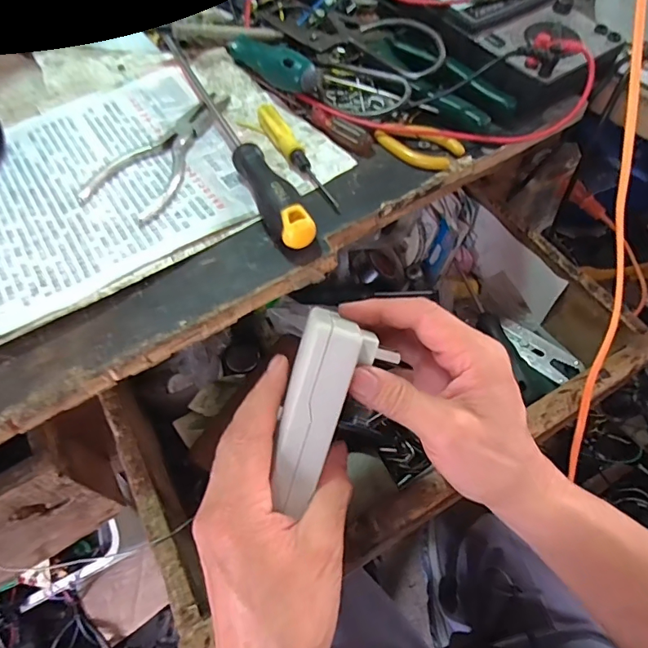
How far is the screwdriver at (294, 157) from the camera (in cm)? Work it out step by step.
Opposite edges: (259, 106), (339, 213)
True size across the line of sight ~ 10.2 cm
Size in pixels = sqrt((339 - 259)**2 + (213 - 106)**2) = 134 px
Focal length ~ 460 px
Depth = focal length * true size / size in pixels = 460 * 10.2 / 134 = 35.0 cm
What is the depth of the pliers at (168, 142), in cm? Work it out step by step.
Opposite edges: (79, 201), (229, 99)
True size across the line of sight ~ 14.6 cm
Size in pixels = sqrt((229 - 79)**2 + (201 - 99)**2) = 181 px
Depth = focal length * true size / size in pixels = 460 * 14.6 / 181 = 37.1 cm
